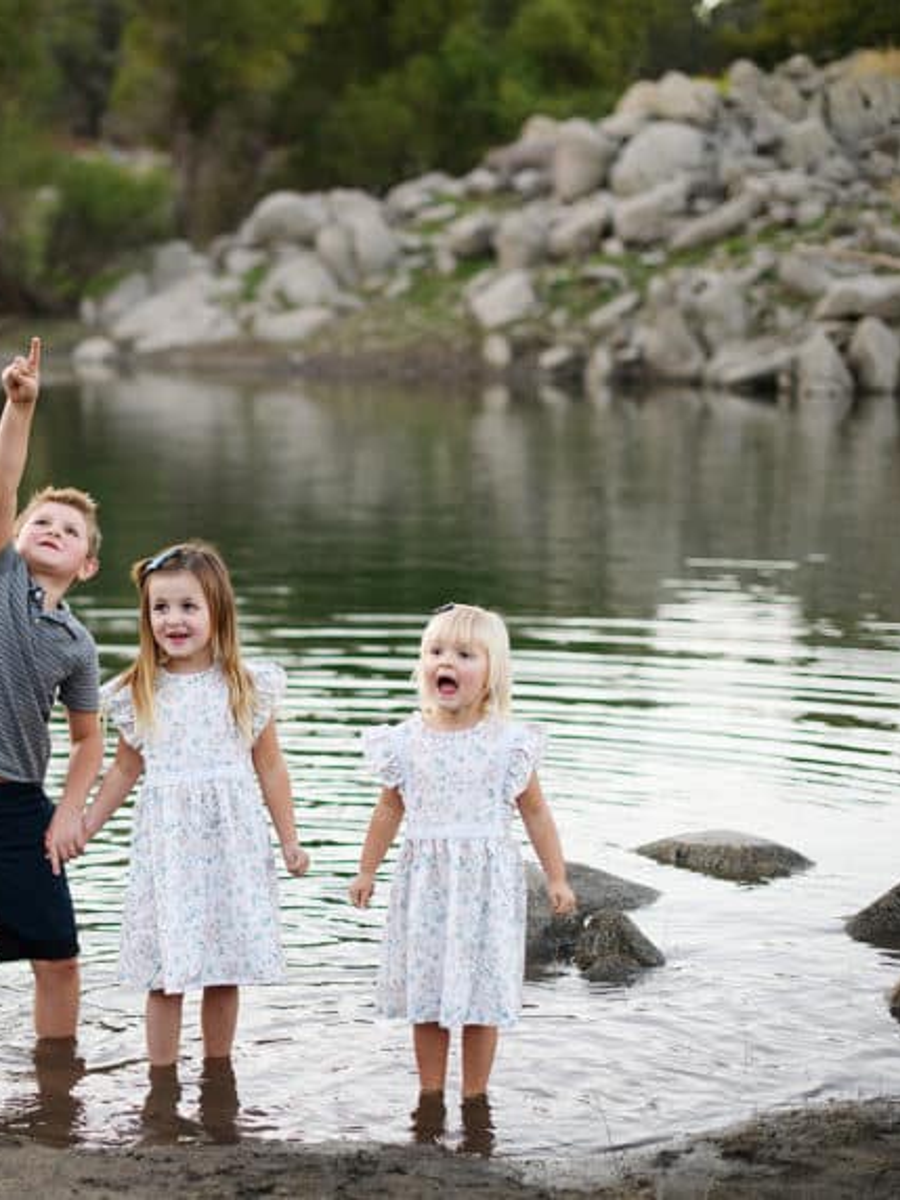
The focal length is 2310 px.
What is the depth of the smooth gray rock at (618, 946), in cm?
841.4
